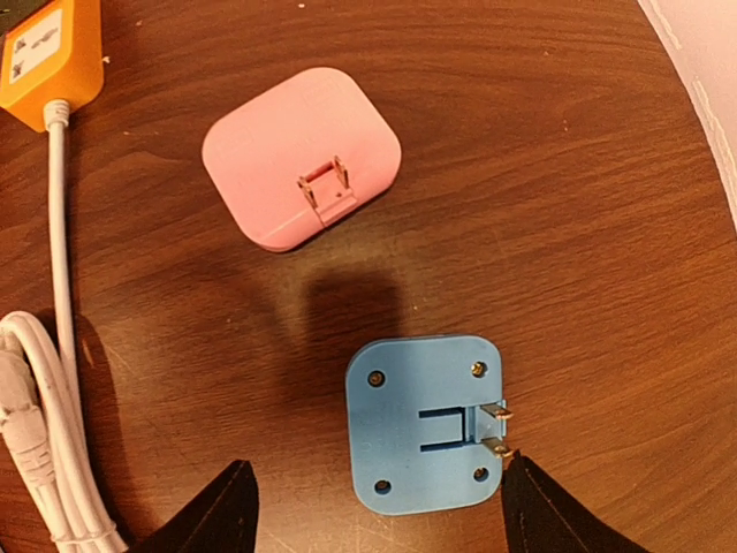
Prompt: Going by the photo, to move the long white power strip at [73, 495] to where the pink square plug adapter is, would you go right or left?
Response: right

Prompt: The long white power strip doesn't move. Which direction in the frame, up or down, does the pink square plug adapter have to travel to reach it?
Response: down

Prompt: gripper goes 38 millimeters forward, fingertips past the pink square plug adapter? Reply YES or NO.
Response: NO.

